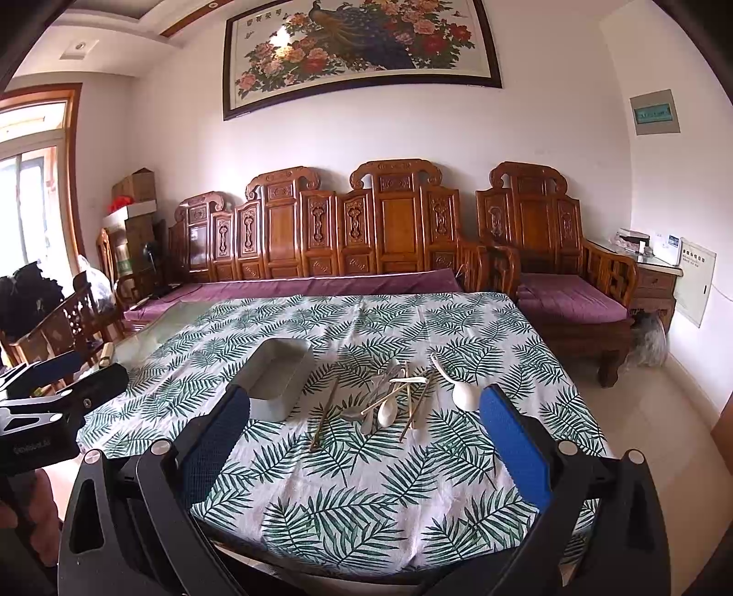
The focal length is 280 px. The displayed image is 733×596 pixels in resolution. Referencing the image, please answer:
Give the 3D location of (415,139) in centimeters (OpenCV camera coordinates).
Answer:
(29.4, -98.1, 140.3)

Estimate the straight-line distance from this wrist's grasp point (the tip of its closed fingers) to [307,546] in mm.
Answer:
291

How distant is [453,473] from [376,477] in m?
0.109

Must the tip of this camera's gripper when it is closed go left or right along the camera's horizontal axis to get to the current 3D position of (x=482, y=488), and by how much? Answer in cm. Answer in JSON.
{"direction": "right", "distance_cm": 15.8}

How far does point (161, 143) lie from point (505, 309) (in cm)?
265.6

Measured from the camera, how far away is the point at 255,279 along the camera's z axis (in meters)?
1.727

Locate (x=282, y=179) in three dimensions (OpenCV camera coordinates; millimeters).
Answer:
(-509, -804, 1565)

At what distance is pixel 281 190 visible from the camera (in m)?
1.590

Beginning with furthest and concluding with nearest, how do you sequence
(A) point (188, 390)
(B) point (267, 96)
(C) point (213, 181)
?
(C) point (213, 181)
(B) point (267, 96)
(A) point (188, 390)

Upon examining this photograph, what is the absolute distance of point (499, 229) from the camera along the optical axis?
4.676 ft

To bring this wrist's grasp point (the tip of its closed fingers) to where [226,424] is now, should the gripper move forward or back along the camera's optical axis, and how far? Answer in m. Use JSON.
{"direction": "back", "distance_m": 0.038}

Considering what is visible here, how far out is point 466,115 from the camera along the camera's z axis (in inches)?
50.84

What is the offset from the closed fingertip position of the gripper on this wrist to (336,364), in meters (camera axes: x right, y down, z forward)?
(-0.065, 0.085, 0.485)

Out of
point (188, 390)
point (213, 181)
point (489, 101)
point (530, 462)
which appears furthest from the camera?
point (213, 181)

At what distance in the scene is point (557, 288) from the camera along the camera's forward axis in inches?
44.78

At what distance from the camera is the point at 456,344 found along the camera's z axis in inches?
25.60

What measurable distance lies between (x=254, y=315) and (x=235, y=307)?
146 mm

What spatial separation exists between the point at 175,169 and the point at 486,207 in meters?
2.263

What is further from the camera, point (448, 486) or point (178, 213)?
point (178, 213)

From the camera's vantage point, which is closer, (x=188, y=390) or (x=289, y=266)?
(x=188, y=390)

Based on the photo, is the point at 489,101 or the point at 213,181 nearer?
the point at 489,101

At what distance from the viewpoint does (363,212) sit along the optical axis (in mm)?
1547

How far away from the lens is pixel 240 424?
102mm

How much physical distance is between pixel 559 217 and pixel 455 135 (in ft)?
2.568

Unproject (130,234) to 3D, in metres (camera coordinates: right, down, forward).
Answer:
(-1.724, -0.548, 1.489)

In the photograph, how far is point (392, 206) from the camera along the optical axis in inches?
59.39

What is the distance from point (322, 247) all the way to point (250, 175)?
731 millimetres
